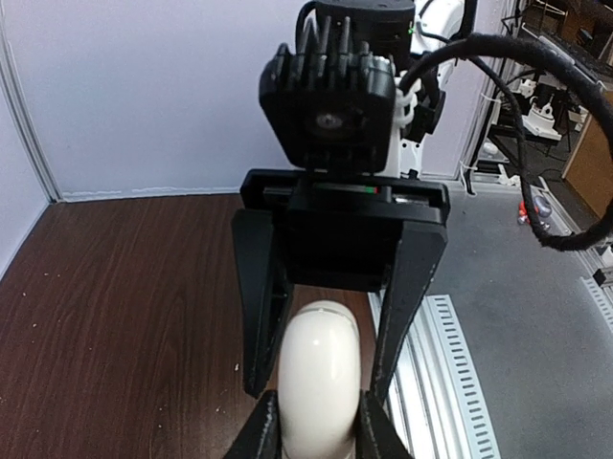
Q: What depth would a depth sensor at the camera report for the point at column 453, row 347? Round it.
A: Roughly 40 cm.
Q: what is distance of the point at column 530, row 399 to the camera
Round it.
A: Roughly 34 cm.
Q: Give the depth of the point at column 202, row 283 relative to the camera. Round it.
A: Roughly 47 cm.
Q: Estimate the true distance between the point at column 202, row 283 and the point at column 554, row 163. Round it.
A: Roughly 335 cm.
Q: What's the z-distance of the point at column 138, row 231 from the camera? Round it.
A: Roughly 54 cm.
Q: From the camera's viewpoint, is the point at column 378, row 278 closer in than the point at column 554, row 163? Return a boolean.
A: True
